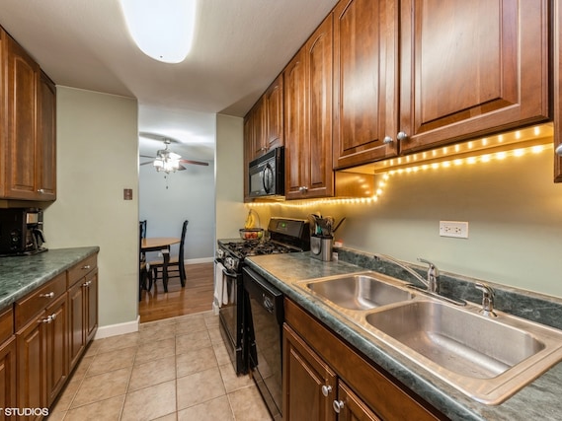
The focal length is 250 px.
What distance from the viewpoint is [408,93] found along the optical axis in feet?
3.23

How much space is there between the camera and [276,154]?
201 centimetres

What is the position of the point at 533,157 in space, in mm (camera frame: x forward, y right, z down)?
(924, 960, -202)

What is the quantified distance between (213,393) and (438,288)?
5.34 feet

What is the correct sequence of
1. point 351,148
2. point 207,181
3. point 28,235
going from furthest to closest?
1. point 207,181
2. point 28,235
3. point 351,148

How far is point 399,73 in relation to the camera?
1023 mm

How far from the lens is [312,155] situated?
1623mm

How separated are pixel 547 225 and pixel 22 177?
2.97 m

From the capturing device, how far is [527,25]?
667 mm

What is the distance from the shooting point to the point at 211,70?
201 centimetres

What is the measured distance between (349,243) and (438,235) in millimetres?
643

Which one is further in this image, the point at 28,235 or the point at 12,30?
the point at 28,235

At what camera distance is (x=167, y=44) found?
1.48 metres

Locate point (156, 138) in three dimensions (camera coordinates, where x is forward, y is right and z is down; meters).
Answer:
(3.97, -2.00, -1.16)

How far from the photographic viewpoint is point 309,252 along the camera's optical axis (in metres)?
2.05

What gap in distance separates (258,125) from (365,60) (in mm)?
1539

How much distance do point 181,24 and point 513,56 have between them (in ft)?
4.93

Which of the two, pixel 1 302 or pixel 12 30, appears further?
pixel 12 30

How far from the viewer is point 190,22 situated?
140 centimetres

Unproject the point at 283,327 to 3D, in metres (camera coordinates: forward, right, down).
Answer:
(1.28, 0.02, 0.61)

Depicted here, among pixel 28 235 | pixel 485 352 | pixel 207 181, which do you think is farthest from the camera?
pixel 207 181

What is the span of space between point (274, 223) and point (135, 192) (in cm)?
150

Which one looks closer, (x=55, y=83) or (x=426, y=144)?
(x=426, y=144)
